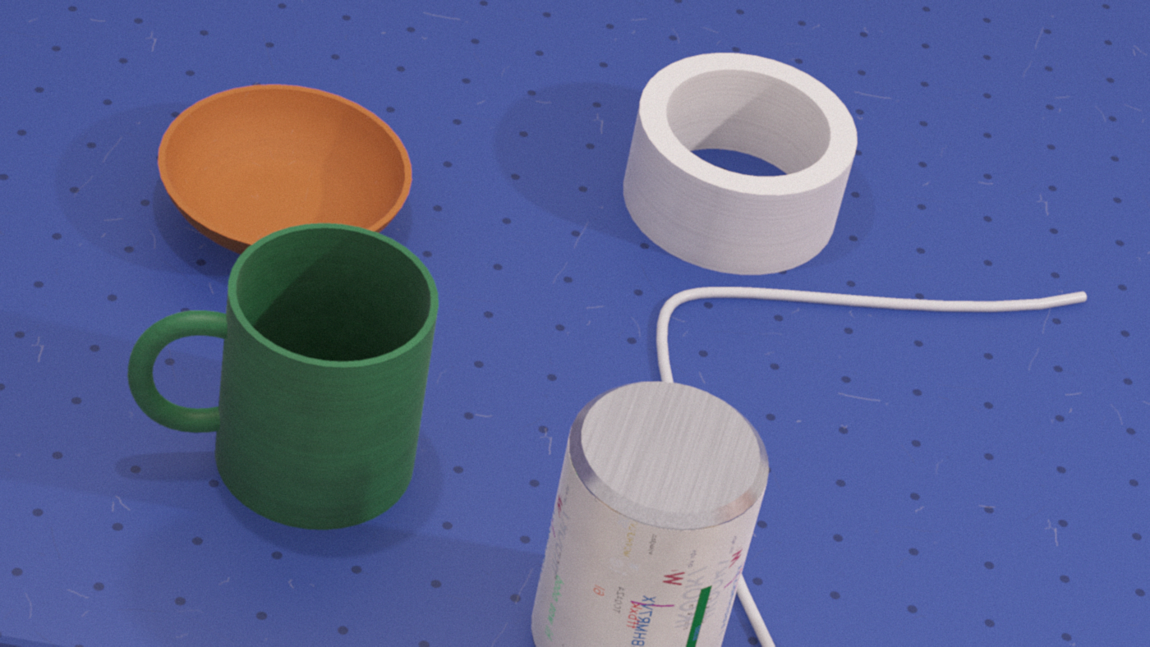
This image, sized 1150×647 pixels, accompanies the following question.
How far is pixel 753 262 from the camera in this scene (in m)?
1.243

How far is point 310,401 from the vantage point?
41.31 inches

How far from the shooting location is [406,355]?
105.0cm

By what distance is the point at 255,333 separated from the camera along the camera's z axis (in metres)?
1.043

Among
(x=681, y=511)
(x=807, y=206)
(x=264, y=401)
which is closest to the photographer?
(x=681, y=511)

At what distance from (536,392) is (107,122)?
0.810 ft

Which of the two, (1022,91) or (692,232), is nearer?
(692,232)

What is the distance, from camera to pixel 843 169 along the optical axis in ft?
4.053

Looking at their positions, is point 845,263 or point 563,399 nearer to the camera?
point 563,399

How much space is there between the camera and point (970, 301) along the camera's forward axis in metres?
1.250

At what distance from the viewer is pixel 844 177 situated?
124.1 cm

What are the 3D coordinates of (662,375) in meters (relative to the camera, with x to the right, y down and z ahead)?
(0.038, 0.022, 1.187)

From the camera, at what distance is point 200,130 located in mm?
1234

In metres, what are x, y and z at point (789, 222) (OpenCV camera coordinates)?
(0.096, -0.045, 1.231)

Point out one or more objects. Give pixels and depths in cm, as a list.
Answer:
- mug [298,407]: 105.2 cm

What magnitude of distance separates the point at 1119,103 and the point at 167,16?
47.3cm

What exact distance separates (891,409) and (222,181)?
1.030ft

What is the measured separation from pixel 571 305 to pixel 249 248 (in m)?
0.188
